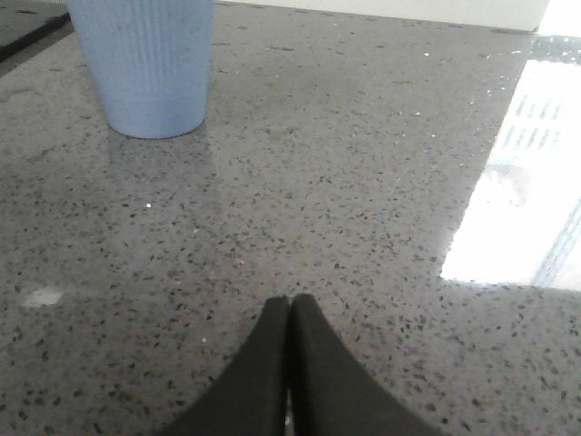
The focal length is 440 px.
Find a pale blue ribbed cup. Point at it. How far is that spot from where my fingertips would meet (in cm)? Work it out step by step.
Where the fingertips would meet: at (296, 329), depth ≈ 11.7 cm
Pale blue ribbed cup: at (144, 64), depth ≈ 21.6 cm
Forward = object depth − fingertip depth = 21.6 − 11.7 = 9.9 cm
Right of the fingertips ≈ -7.3 cm
Down from the fingertips ≈ -10.2 cm
Distance = √(forward² + right² + down²) = √(9.9² + (-7.3)² + (-10.2)²) = 16.0 cm
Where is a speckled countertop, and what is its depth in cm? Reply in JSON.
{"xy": [364, 182], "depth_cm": 23.3}
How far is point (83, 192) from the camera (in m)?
0.21
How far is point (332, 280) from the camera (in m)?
0.17
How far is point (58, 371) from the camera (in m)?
0.14
